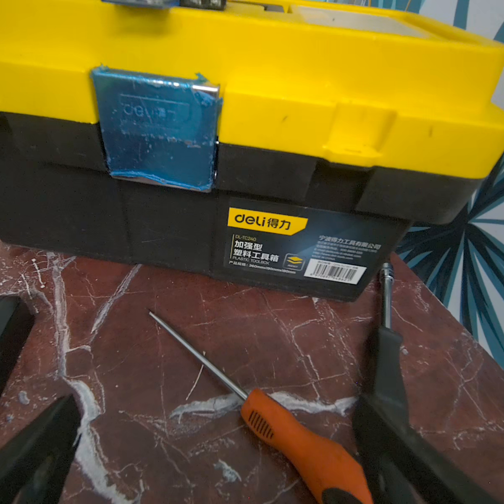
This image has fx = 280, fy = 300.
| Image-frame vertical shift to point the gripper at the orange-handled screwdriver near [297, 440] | Down |
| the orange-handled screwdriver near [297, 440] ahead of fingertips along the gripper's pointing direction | 3.4 cm |
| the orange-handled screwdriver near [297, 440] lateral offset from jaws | Right: 4.6 cm |
